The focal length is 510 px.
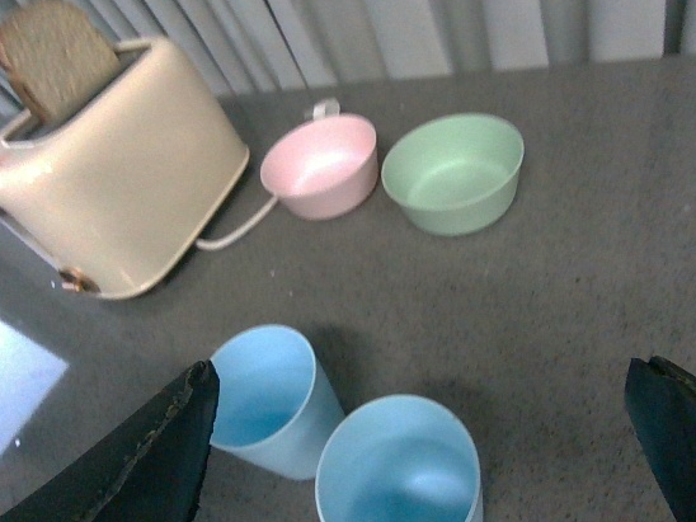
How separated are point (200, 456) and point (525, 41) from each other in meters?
0.56

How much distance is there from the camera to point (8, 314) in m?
0.57

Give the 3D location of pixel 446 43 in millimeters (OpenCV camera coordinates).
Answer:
(113, -251, 575)

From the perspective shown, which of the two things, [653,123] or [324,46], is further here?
[324,46]

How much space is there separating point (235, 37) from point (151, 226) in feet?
1.06

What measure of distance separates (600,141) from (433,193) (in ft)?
0.50

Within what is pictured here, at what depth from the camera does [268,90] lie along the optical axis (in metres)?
0.70

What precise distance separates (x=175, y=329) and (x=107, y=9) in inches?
19.76

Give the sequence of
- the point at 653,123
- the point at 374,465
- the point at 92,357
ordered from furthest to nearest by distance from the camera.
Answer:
the point at 92,357 → the point at 653,123 → the point at 374,465

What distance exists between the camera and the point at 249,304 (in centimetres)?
44.8

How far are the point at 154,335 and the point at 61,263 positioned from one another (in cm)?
10.6

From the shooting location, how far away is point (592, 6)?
48.6 cm

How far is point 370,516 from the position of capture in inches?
10.48

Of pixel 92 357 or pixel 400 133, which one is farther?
pixel 400 133

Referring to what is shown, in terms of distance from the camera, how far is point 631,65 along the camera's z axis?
0.49m

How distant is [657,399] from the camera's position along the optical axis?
90 millimetres

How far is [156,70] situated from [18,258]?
1.136 feet

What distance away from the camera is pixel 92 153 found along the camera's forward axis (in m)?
0.42

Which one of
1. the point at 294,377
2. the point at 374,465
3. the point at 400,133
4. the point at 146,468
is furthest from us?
the point at 400,133

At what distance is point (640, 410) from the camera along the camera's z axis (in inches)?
3.74

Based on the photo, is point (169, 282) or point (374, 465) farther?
point (169, 282)

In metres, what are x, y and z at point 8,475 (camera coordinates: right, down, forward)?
(-0.279, 0.177, 0.424)

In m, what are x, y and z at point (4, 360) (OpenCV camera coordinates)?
(-0.349, 0.101, 0.523)
